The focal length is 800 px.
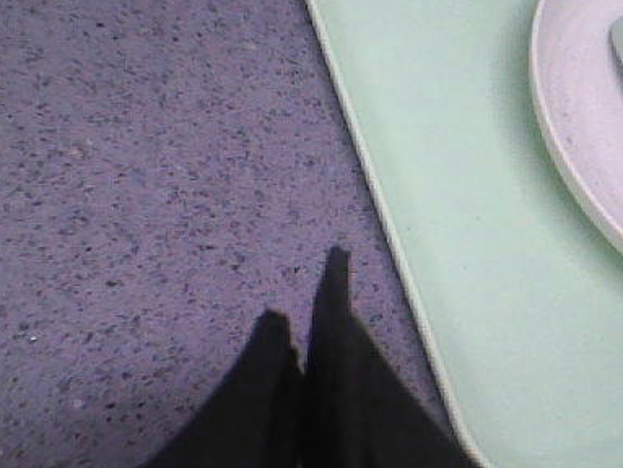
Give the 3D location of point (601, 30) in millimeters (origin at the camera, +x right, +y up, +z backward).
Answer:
(134, 94, -365)

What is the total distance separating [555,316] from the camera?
30.3 centimetres

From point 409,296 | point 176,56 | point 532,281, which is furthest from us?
point 176,56

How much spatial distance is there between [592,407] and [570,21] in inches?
6.80

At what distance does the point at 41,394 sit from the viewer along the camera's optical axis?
10.32 inches

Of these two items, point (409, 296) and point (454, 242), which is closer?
point (409, 296)

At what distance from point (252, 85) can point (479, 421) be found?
0.161m

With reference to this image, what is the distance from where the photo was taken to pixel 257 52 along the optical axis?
0.342m

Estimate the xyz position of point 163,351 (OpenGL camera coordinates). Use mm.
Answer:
(-50, -40, -275)

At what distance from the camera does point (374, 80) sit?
34.1 cm

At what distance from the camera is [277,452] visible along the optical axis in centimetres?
9.1

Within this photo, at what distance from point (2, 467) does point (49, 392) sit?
2.5 cm

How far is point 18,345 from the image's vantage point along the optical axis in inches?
10.54

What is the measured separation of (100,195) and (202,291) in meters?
0.054

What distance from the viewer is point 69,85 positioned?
1.045 feet

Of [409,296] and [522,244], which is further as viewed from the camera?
[522,244]

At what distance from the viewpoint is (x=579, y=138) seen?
13.44 inches

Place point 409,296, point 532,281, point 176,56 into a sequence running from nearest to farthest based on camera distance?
1. point 409,296
2. point 532,281
3. point 176,56

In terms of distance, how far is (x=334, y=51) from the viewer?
1.127ft

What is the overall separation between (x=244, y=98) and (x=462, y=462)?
0.866 ft

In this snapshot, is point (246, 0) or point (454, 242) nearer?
point (454, 242)

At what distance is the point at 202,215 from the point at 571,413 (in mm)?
151

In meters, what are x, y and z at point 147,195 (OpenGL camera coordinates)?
(-0.062, 0.014, -0.301)
